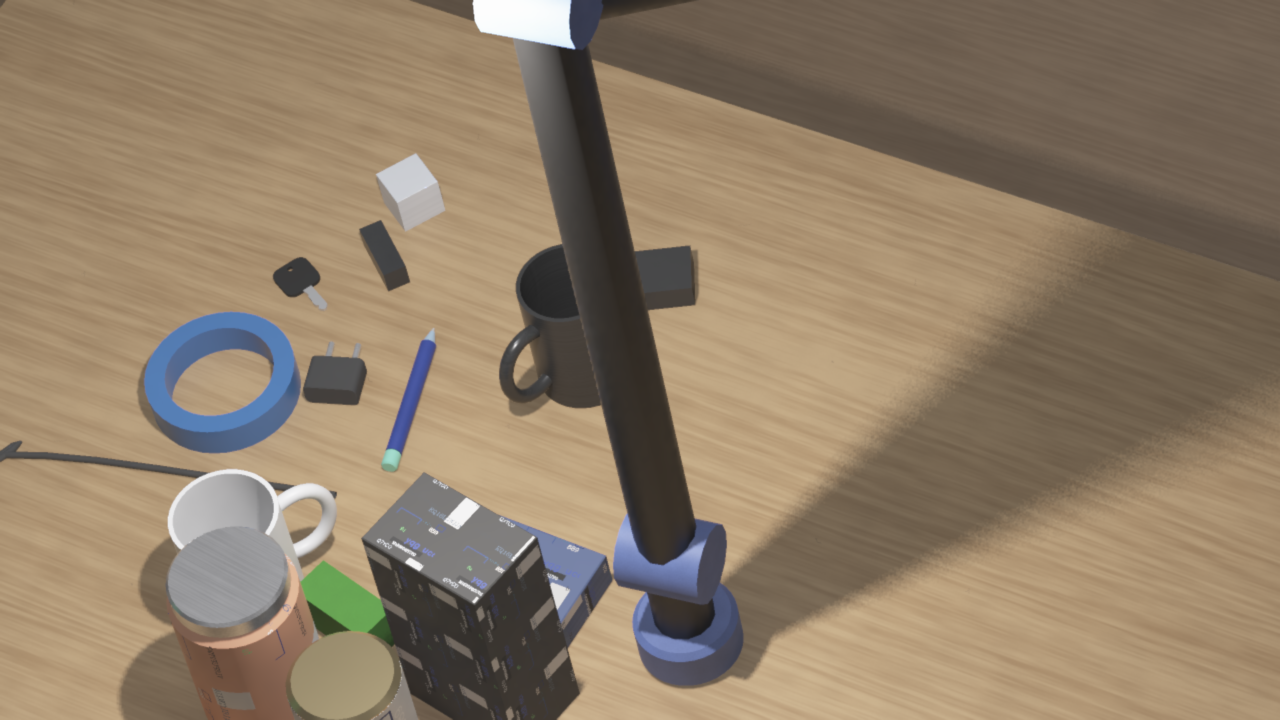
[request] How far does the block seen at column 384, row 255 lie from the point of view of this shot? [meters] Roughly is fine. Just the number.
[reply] 3.6
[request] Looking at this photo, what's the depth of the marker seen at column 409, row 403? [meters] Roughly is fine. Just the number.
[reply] 3.5
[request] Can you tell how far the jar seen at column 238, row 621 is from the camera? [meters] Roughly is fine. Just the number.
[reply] 3.2
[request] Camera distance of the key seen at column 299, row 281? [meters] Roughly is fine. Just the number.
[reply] 3.6
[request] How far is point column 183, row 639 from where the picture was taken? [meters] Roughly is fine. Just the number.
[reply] 3.3
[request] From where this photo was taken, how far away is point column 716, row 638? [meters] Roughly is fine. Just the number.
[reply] 3.3
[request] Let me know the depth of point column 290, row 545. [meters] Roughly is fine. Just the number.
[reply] 3.4
